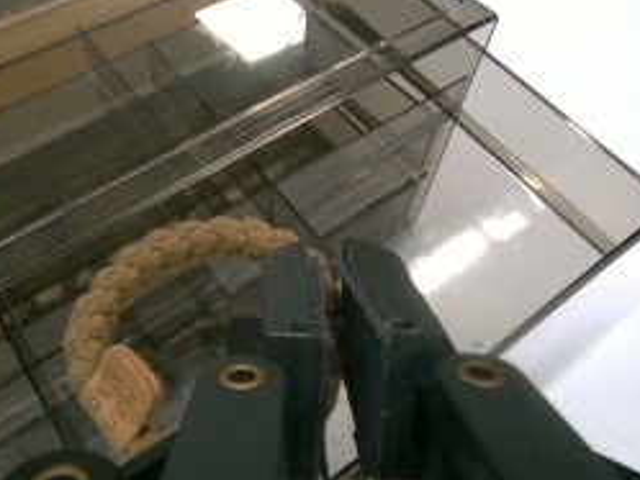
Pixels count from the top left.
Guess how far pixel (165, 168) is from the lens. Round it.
12 cm.
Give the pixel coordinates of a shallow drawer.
(505, 219)
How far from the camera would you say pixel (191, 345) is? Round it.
About 20 cm from the camera.
